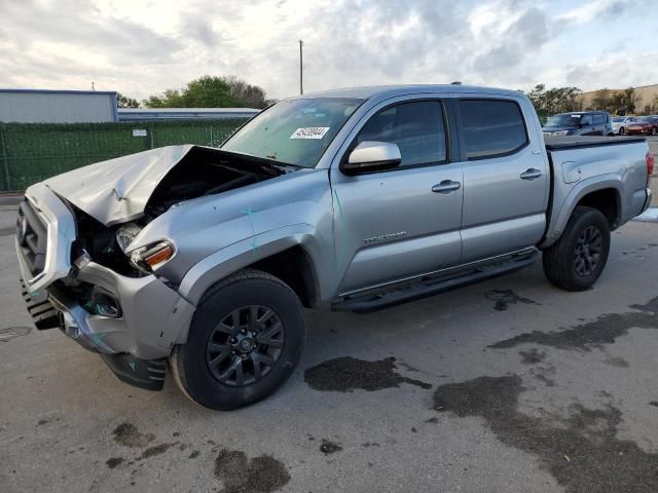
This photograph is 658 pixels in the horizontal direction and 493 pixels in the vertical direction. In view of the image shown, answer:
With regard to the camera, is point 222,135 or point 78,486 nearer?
point 78,486

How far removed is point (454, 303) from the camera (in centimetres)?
499

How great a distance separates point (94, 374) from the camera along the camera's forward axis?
3588mm

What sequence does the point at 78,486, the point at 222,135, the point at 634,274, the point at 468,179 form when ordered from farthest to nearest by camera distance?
the point at 222,135 > the point at 634,274 > the point at 468,179 > the point at 78,486

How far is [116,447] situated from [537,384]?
2.55m

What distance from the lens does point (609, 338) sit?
416 cm

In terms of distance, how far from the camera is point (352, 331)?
14.3ft

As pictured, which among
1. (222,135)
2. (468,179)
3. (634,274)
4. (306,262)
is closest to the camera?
(306,262)

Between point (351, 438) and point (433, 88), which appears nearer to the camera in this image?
point (351, 438)

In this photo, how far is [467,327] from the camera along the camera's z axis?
4.40 m

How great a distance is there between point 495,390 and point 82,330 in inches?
97.0

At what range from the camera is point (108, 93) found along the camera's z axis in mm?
29000

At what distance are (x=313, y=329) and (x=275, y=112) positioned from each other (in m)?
1.86

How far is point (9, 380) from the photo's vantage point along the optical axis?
3.50 meters

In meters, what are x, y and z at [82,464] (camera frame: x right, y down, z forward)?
(-1.24, 1.10, 2.67)

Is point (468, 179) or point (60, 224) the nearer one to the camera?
point (60, 224)

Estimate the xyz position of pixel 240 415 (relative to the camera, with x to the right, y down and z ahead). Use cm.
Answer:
(-52, 99, 311)

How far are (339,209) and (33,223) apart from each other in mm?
1857

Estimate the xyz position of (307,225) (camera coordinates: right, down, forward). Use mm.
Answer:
(-127, -127, 3188)

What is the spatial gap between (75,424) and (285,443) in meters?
1.22

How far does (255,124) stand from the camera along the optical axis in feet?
14.9

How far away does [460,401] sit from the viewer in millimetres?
3229

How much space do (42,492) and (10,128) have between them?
1513 cm
